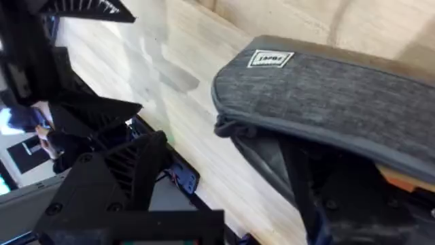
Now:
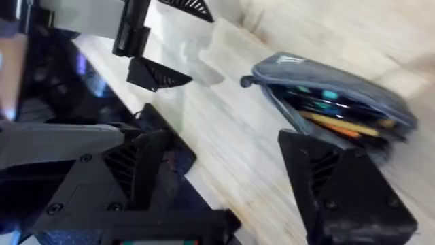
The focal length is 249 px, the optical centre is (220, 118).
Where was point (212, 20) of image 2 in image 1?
[133, 18]
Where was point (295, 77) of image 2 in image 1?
[269, 110]
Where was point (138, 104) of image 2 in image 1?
hidden
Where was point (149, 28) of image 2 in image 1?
[62, 51]
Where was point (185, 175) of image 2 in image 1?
[194, 194]
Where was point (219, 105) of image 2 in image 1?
[204, 116]
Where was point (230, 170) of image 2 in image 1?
[237, 192]
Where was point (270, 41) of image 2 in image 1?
[241, 20]
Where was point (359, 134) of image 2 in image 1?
[413, 185]
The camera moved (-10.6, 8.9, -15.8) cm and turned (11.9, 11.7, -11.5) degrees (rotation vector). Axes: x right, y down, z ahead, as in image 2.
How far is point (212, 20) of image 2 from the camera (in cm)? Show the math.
Same point in image 1: (133, 18)
Lens distortion: small
With the camera's turn undone = (133, 18) rotated by (-11.9, -11.7, 11.5) degrees = (97, 48)
Disparity in x = 97 − 212 = -115 px
Pixels from centre = 97 − 220 = -123 px
Depth = (focal length × move right − pixels from centre × move ahead) / disparity = (249 × (-10.6) − (-123) × (-15.8)) / (-115) = (-2639.4 − 1943.4) / (-115) = -4582.8 / (-115) = 39.9 cm
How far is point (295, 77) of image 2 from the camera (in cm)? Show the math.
Same point in image 1: (269, 110)
Lens distortion: small
With the camera's turn undone = (269, 110) rotated by (-11.9, -11.7, 11.5) degrees = (213, 167)
Disparity in y = 167 − 77 = 90 px
Pixels from centre = 167 − 118 = 49 px
Depth = (focal length × move down − pixels from centre × move ahead) / disparity = (249 × 8.9 − 49 × (-15.8)) / 90 = (2216.1 − (-774.2)) / 90 = 2990.3 / 90 = 33.2 cm
